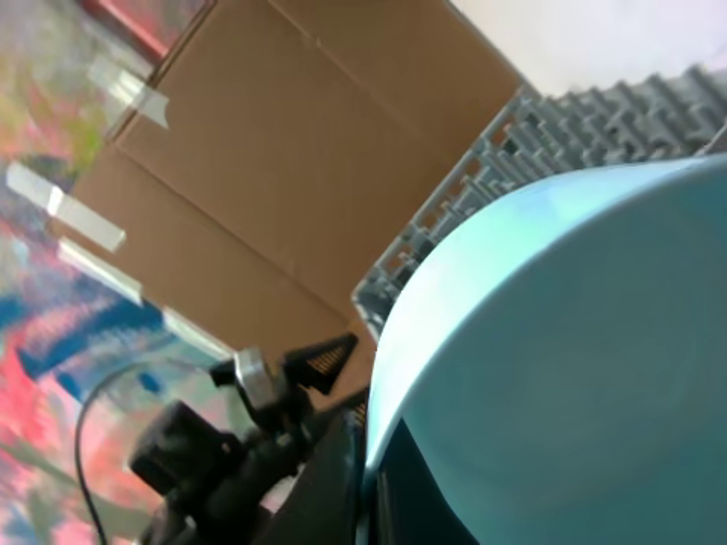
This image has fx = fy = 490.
[request] Compute the depth of the cardboard box at (x=291, y=138) in camera coordinates.
A. 92.4 centimeters
B. 130.8 centimeters
[reply] A.
[request] Depth ordering question: point (x=81, y=311) in front of point (x=8, y=32) relative to the camera?
A. Yes
B. No
[reply] B.
[request] What distance is point (x=265, y=294) from the camera at?
A. 100.1 centimeters
B. 17.1 centimeters
C. 30.8 centimeters
D. 55.5 centimeters
[reply] A.
[request] Point (x=446, y=155) is how far from the camera?
A. 97.5 centimeters
B. 56.7 centimeters
C. 167.6 centimeters
D. 288.4 centimeters
[reply] A.
[request] i need the depth for point (x=393, y=138)
A. 95.2 centimeters
B. 52.2 centimeters
C. 173.8 centimeters
D. 28.6 centimeters
[reply] A.
